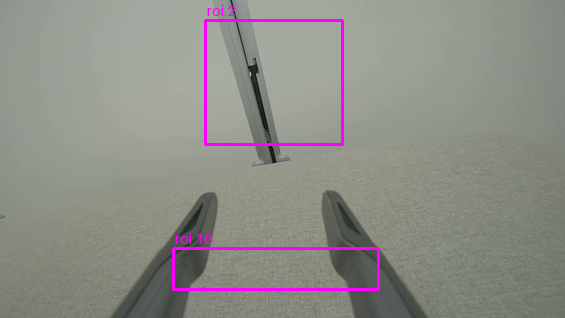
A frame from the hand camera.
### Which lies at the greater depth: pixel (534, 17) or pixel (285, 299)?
Looks like pixel (534, 17).

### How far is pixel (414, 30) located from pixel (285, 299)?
That's roughly 23.2 inches.

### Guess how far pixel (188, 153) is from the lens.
Roughly 27.5 inches.

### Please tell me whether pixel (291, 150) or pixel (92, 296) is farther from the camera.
Pixel (291, 150) sits farther back.

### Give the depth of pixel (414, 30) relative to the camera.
Looks like 22.2 inches.

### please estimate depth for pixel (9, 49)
Estimated at 21.8 inches.

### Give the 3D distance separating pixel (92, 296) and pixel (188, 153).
Roughly 19.0 inches in a straight line.

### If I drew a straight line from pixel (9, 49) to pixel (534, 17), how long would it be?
They're about 46.0 inches apart.

